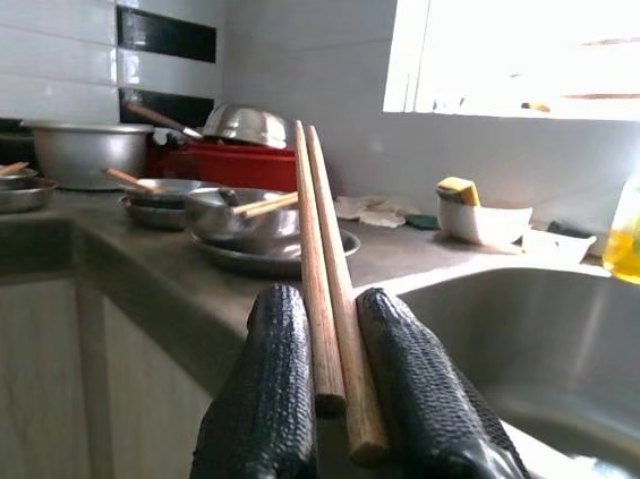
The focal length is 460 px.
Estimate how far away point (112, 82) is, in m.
1.112
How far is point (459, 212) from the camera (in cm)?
64.1
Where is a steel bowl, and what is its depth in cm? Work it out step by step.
Pixel: (75, 153)
Endpoints: (36, 154), (144, 158)
Size in the image = √((144 - 36)² + (158 - 154)²) = 108 px
Actual size ≈ 19.2 cm
Distance from the camera = focal length · actual size / size in the image = 460 · 19.2 / 108 = 81.8 cm
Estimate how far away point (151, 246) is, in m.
0.502
